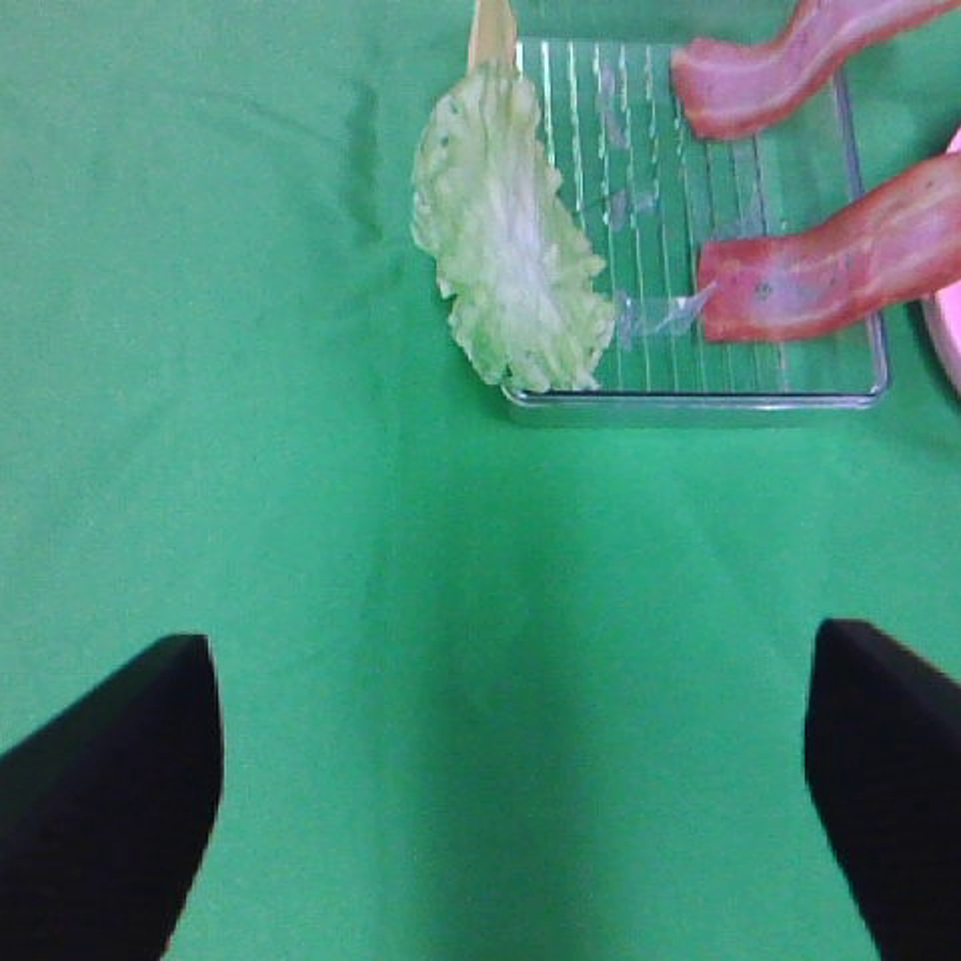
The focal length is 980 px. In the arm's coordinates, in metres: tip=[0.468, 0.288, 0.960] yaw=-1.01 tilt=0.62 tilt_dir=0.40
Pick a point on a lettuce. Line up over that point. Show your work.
Lettuce: at (519, 265)
Spot straight below the gripper: (418, 688)
Error right in the image ≈ 0.028 m
Error up in the image ≈ 0.140 m
Image right, in the arm's axes = (cos(yaw), sin(yaw)) = (cos(-1.01), sin(-1.01)) = (0.532, -0.847)
Image up, in the arm's axes = (-sin(yaw), cos(yaw)) = (0.847, 0.532)
Move = error right * image right + error up * image up = 0.028 * (0.532, -0.847) + 0.140 * (0.847, 0.532) = (0.133, 0.051) m
Target = tip + move = (0.468, 0.288) + (0.133, 0.051) = (0.601, 0.339) m
Length of the move = sqrt(0.133^2 + 0.051^2) = 0.142 m
Lined up already (within 0.02 m)? 0.142 >= 0.02, so no
